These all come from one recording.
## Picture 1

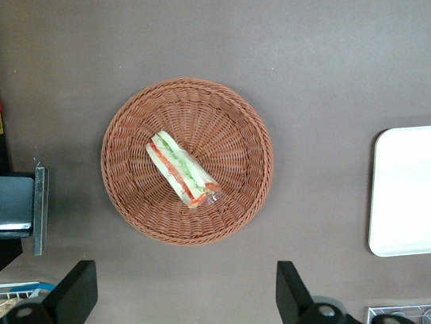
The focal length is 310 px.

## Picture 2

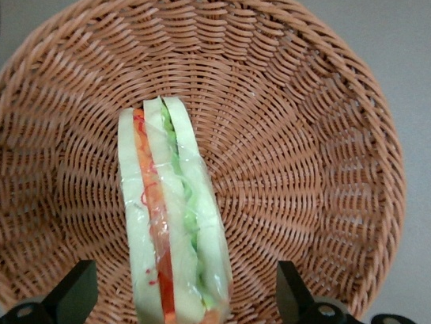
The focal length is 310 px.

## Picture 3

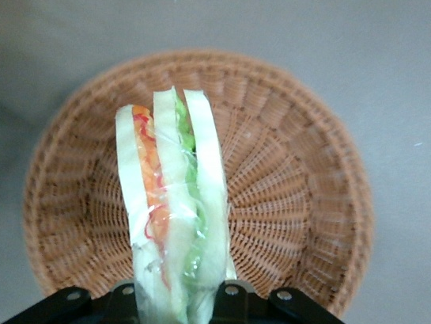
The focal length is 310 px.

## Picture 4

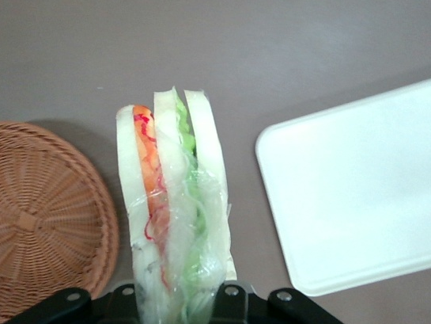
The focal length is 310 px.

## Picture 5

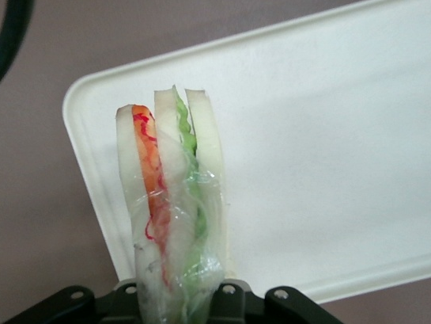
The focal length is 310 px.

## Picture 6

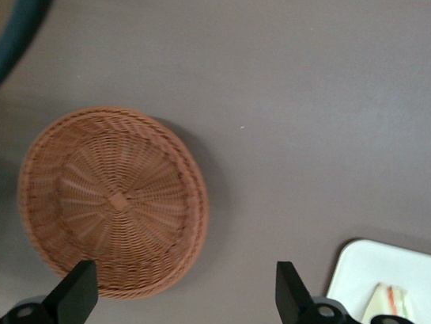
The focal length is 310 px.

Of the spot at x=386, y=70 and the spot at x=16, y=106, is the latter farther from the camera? yep
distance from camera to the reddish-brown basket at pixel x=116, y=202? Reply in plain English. The z-distance from the camera to the reddish-brown basket at pixel x=116, y=202 is 48.5 cm.
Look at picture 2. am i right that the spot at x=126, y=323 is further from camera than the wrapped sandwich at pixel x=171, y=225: yep
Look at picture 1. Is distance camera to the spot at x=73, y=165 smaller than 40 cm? nope
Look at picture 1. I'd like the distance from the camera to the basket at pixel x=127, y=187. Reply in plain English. The camera sees the basket at pixel x=127, y=187 at a depth of 55.5 cm.
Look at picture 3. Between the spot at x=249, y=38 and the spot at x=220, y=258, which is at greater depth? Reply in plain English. In terms of distance to the camera, between the spot at x=249, y=38 and the spot at x=220, y=258 the larger belongs to the spot at x=249, y=38.
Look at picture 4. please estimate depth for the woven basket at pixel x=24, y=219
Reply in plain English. Measured from the camera, the woven basket at pixel x=24, y=219 is 44.4 cm away.
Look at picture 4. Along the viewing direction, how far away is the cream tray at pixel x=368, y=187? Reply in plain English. The depth of the cream tray at pixel x=368, y=187 is 44.5 cm.
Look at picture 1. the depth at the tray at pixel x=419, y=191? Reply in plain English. The camera sees the tray at pixel x=419, y=191 at a depth of 60.5 cm.
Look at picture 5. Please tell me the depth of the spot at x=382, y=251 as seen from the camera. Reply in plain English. The range from the camera to the spot at x=382, y=251 is 31.2 cm.
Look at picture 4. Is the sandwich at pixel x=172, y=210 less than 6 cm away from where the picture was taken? nope
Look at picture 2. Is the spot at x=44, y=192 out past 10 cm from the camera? yep
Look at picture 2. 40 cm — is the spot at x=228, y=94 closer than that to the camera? yep
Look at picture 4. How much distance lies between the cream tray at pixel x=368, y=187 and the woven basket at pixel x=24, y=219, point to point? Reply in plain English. A string stretched from the cream tray at pixel x=368, y=187 to the woven basket at pixel x=24, y=219 would measure 50.4 cm.
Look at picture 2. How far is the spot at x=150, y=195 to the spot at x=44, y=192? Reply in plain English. distance from the spot at x=150, y=195 to the spot at x=44, y=192 is roughly 11.9 cm
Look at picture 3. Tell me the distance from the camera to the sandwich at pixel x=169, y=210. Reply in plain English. The sandwich at pixel x=169, y=210 is at a depth of 12.2 cm.
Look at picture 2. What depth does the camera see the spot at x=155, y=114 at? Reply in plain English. Relative to the camera, the spot at x=155, y=114 sits at a depth of 20.7 cm.
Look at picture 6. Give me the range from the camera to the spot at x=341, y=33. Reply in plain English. The distance between the lens and the spot at x=341, y=33 is 42.5 cm.
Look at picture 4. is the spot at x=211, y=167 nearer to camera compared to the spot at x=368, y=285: yep
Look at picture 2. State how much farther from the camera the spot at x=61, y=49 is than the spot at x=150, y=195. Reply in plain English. The difference in camera distance, the spot at x=61, y=49 minus the spot at x=150, y=195, is 2.7 cm.
